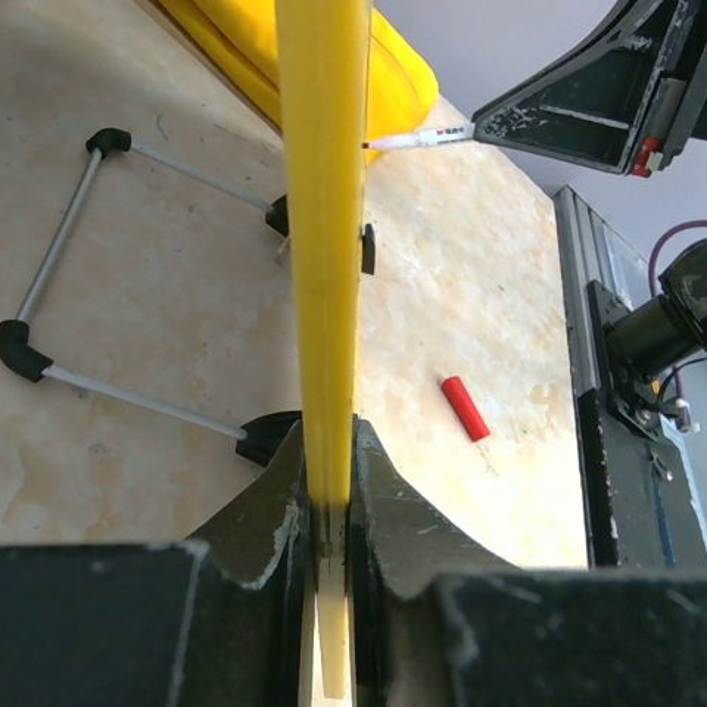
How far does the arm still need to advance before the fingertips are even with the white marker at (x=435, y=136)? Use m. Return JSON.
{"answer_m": 0.237}
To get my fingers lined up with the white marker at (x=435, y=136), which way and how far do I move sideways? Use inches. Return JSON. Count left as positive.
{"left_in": -2.3}
